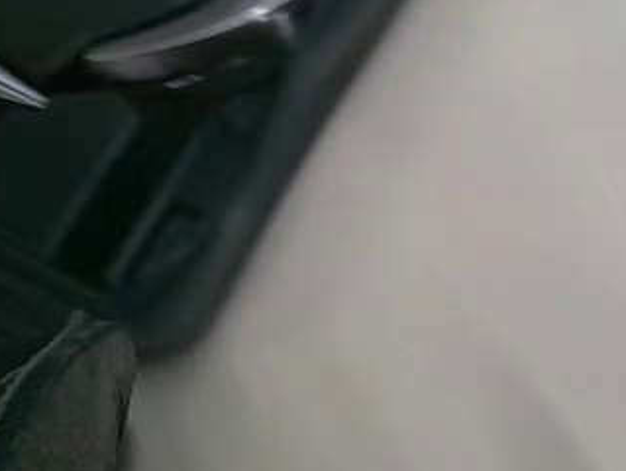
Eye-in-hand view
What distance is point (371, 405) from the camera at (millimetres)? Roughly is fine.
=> The range from the camera to point (371, 405) is 159 mm.
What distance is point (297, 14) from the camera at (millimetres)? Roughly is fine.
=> The range from the camera to point (297, 14) is 175 mm.
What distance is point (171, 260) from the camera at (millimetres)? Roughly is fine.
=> The range from the camera to point (171, 260) is 159 mm.
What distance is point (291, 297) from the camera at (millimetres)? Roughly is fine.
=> The range from the camera to point (291, 297) is 173 mm.
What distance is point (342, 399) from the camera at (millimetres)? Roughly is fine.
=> The range from the camera to point (342, 399) is 161 mm.
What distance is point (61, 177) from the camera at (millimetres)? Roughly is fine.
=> The range from the camera to point (61, 177) is 170 mm.
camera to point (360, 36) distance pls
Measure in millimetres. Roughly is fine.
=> Point (360, 36) is at a depth of 172 mm.
